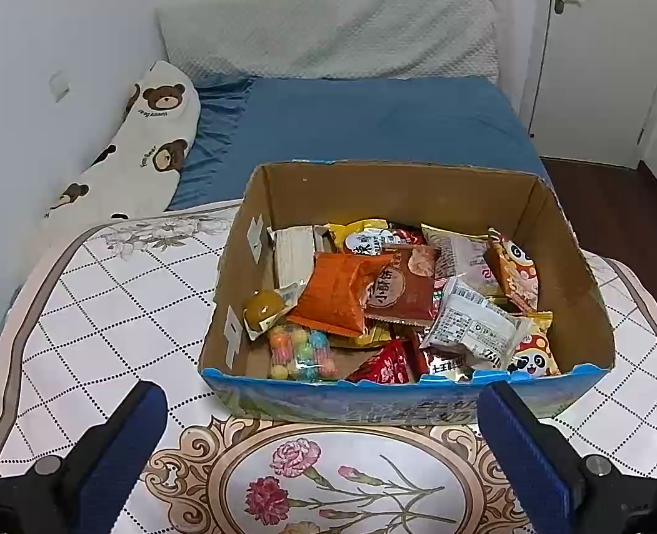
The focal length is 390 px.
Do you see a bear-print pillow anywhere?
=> Yes
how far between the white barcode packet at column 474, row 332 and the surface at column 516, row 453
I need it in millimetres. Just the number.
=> 248
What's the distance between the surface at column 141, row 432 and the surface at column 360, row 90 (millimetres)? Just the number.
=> 1534
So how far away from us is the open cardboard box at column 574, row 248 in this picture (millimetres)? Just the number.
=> 326
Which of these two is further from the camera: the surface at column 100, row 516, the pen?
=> Not in frame
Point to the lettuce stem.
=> No lettuce stem visible
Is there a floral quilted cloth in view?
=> Yes
